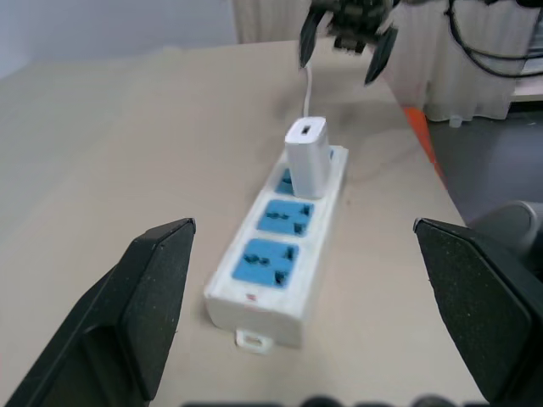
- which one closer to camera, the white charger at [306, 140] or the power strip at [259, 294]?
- The power strip
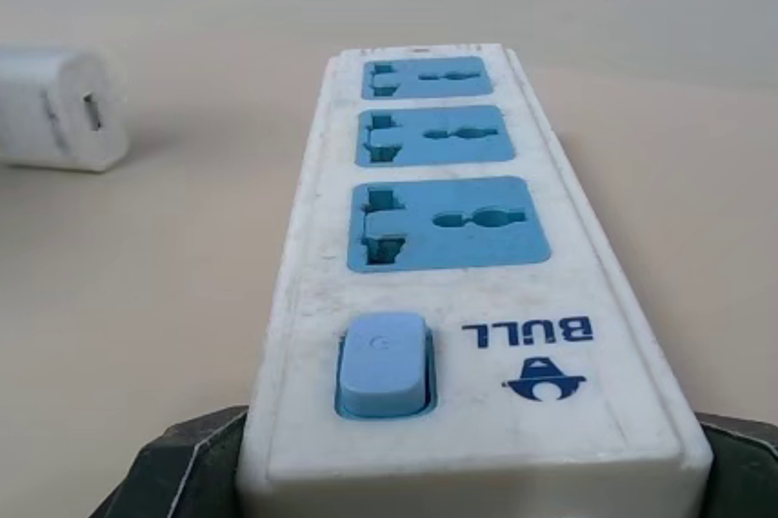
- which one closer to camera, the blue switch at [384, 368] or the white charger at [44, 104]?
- The blue switch
